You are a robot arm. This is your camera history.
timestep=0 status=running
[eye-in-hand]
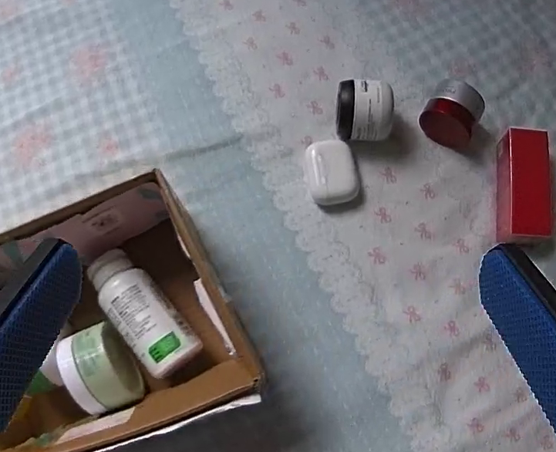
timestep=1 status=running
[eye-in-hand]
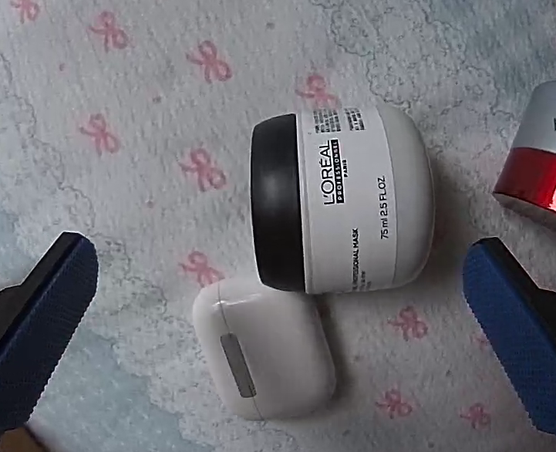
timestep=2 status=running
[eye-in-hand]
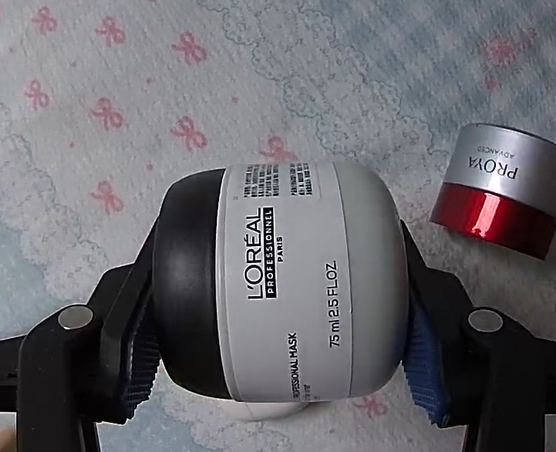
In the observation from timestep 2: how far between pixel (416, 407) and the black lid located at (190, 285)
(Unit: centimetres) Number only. 17.5
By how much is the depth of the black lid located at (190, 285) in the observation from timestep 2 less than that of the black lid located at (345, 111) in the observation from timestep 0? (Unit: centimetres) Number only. 31.4
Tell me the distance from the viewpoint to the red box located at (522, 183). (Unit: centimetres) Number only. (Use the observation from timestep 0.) 37.9
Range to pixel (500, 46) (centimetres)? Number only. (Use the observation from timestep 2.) 18.4
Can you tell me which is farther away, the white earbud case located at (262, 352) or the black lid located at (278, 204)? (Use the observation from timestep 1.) white earbud case
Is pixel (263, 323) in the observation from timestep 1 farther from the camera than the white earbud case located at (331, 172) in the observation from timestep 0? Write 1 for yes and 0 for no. 0
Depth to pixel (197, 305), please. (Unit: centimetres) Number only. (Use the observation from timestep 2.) 7.9
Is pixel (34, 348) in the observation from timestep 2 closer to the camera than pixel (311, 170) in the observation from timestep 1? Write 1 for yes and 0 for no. 1
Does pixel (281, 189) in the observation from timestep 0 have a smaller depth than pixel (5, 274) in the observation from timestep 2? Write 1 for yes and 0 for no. 0
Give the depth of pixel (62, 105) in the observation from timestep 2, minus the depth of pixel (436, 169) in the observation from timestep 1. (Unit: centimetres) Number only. 3.9
